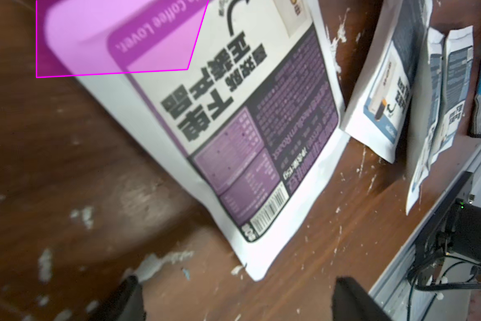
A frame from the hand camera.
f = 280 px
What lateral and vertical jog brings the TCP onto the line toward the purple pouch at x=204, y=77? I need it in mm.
10 mm to the left; 60 mm up

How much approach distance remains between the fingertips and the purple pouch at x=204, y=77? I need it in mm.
about 24 mm

